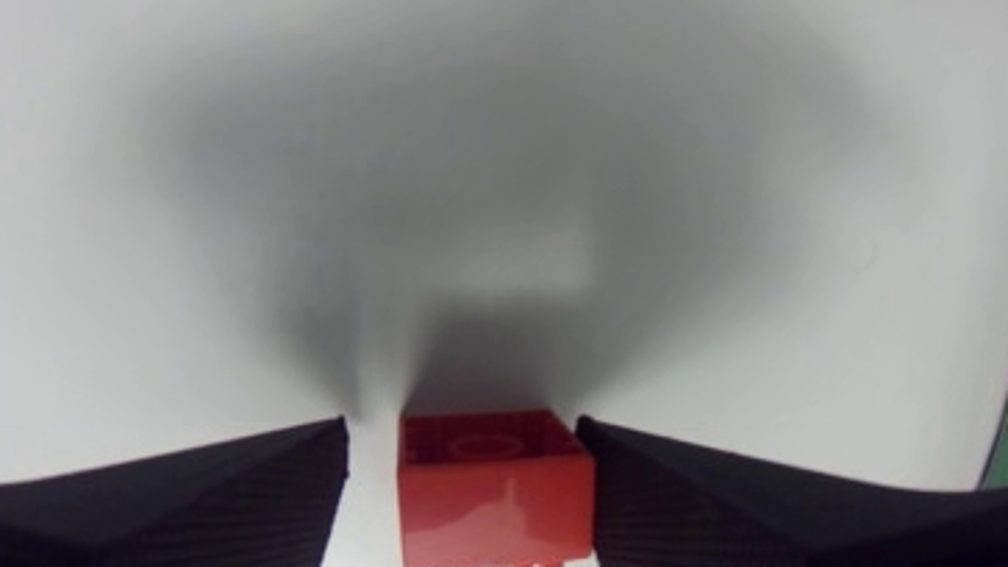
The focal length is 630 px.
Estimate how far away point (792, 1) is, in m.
0.13
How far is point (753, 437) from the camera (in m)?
0.13
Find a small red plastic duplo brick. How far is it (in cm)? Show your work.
Pixel: (492, 507)
Opposite edges: (397, 500), (592, 491)
Span in pixels = sqrt((592 - 397)^2 + (500 - 491)^2) = 195 px
True span: about 3.4 cm
Distance from the camera = focal length * true span / span in pixels = 630 * 3.4 / 195 = 11.0 cm
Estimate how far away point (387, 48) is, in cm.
12.2
